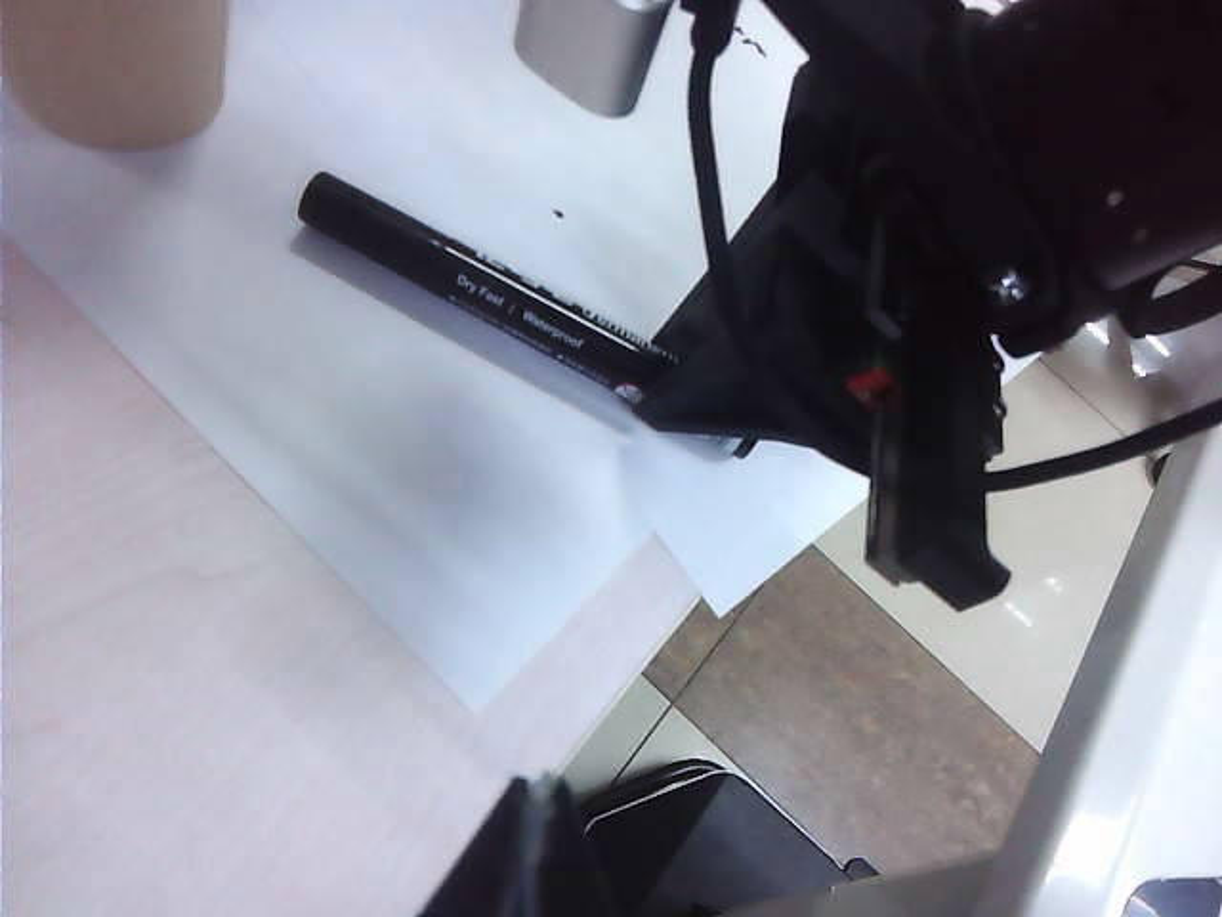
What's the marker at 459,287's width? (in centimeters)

around 1.4 cm

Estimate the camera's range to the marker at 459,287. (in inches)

around 9.2 in

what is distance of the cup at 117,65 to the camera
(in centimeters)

around 20.0 cm

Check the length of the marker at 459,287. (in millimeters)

around 103 mm

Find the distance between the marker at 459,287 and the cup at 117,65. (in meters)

around 0.091 m

